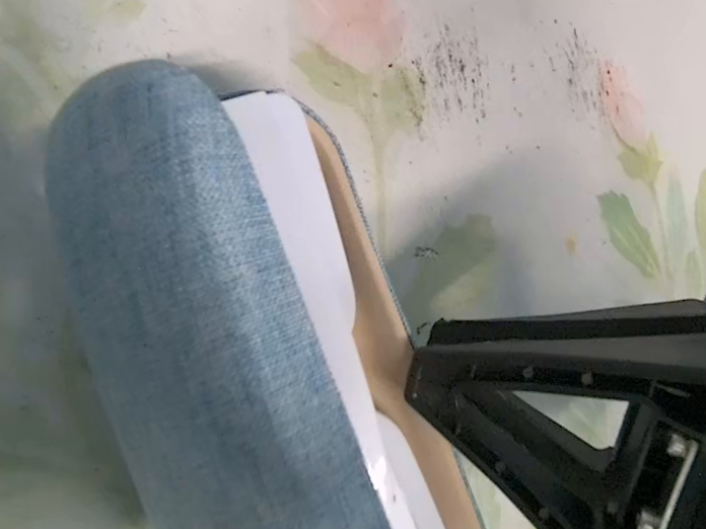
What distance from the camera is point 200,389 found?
4.61 inches

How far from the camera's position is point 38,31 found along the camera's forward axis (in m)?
0.172

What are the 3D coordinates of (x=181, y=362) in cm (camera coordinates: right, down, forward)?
(-2.7, 1.5, 11.8)

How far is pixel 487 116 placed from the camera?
0.852 ft

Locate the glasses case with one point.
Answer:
(215, 320)

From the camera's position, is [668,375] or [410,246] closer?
[668,375]

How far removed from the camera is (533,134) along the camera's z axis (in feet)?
0.902

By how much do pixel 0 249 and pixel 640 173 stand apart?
0.272 metres

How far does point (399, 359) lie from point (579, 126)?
0.532ft

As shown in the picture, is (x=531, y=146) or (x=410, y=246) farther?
(x=531, y=146)

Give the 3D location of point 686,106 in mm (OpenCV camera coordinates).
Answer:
(190, -83, 359)

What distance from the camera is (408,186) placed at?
0.231 m

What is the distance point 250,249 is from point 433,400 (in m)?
0.083

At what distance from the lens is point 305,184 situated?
6.67 inches

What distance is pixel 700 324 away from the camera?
0.167 metres

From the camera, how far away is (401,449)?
0.604ft

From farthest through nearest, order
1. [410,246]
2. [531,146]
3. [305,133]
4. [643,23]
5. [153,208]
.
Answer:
[643,23] → [531,146] → [410,246] → [305,133] → [153,208]

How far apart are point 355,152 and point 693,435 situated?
0.127 metres
